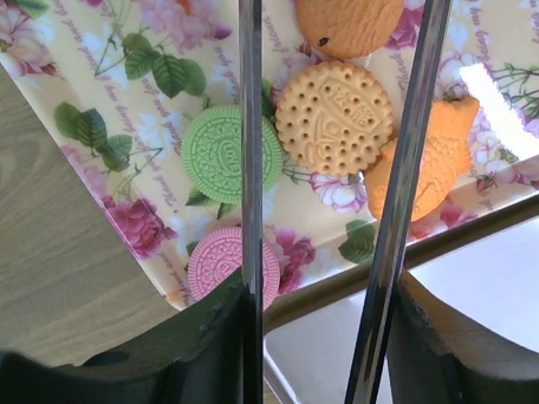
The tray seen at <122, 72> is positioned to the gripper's left.
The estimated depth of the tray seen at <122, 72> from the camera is 0.19 m.
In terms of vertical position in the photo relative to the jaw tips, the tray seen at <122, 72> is further up.
